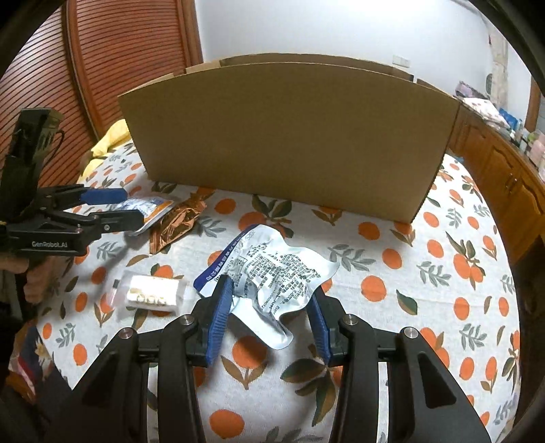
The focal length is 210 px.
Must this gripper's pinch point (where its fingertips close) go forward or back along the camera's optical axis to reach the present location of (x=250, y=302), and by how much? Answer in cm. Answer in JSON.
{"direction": "back", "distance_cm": 2.2}

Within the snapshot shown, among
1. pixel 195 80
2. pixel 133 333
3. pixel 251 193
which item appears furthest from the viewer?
pixel 251 193

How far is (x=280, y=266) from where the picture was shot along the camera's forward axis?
113 millimetres

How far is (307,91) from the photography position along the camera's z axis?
4.42 inches

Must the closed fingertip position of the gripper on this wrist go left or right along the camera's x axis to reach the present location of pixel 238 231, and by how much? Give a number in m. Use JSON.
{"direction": "left", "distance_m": 0.025}

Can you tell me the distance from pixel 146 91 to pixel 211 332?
19.6cm

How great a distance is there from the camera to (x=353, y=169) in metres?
0.146

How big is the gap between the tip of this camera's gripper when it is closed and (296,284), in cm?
3.0

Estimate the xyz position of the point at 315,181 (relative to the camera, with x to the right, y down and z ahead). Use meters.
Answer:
(0.040, -0.037, 0.169)

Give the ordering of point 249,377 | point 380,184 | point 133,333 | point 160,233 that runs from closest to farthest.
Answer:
point 133,333, point 249,377, point 380,184, point 160,233

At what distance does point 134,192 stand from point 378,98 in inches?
10.99

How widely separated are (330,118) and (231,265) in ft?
0.380

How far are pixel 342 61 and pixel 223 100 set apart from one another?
0.812 ft

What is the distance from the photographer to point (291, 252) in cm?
12.0

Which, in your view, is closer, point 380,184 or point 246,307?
point 246,307

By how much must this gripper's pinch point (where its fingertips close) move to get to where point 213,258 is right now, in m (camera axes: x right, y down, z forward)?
(-0.043, -0.011, 0.030)

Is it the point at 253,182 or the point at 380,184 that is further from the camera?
the point at 253,182

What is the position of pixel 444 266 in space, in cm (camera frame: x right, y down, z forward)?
(15.5, 3.5, 13.1)

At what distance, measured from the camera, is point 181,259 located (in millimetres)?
160

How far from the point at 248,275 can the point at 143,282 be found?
0.271ft

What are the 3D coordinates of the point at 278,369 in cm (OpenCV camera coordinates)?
(0.7, 8.5, 10.2)

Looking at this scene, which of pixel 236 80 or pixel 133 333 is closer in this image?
pixel 133 333

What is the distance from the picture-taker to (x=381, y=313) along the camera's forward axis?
11.8cm

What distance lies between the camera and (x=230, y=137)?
15.9cm

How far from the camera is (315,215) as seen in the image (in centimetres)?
18.1

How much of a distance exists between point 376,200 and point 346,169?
40 millimetres

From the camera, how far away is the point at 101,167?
12.07 inches
